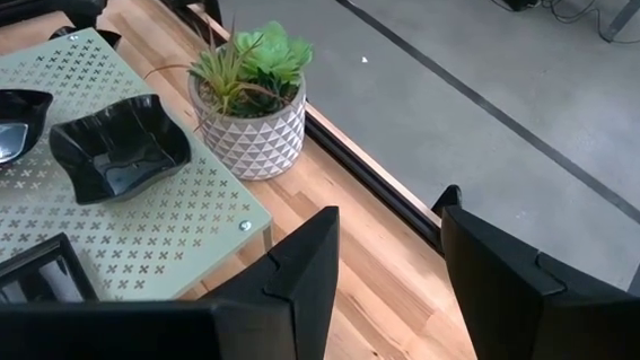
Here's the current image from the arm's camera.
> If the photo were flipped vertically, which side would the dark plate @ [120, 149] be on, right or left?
left
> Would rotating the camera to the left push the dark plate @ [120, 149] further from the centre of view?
no
